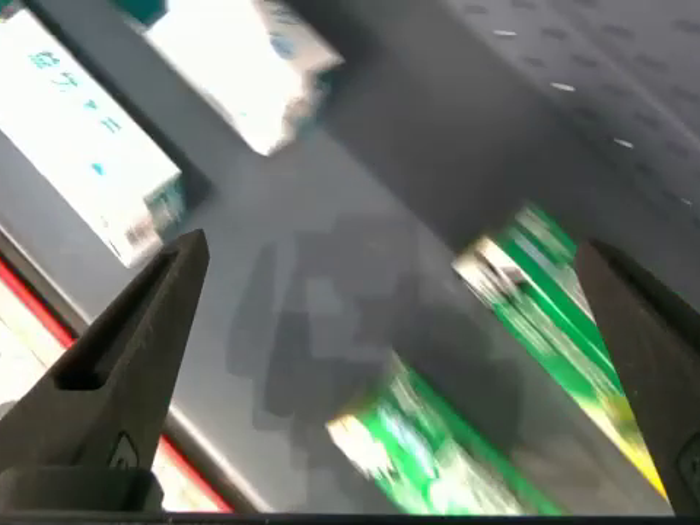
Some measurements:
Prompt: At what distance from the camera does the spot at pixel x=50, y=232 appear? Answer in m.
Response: About 0.223 metres from the camera.

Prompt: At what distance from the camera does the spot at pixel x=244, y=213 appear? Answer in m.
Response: About 0.248 metres from the camera.

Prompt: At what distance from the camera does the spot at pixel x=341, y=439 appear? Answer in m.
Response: About 0.213 metres from the camera.

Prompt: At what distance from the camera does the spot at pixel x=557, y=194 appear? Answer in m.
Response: About 0.290 metres from the camera.

